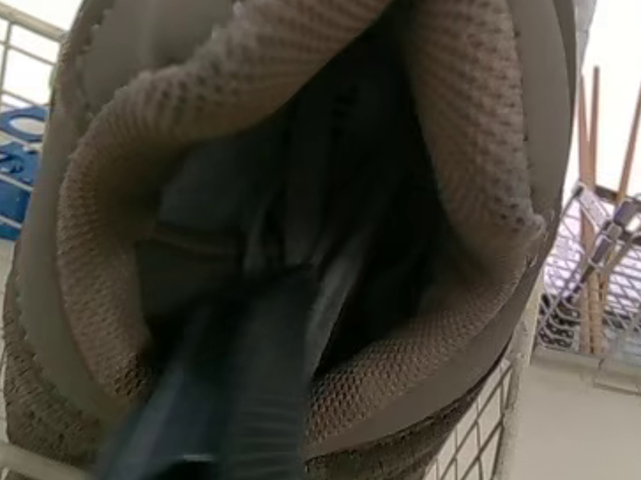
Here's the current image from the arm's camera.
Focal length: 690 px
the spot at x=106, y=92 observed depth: 7.2 centimeters
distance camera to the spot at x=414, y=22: 6.5 centimeters
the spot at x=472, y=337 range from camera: 9.4 centimeters
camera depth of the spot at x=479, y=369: 9.9 centimeters
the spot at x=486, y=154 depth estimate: 7.3 centimeters
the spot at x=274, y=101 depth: 6.7 centimeters
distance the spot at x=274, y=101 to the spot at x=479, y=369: 5.3 centimeters
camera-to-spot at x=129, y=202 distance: 7.5 centimeters
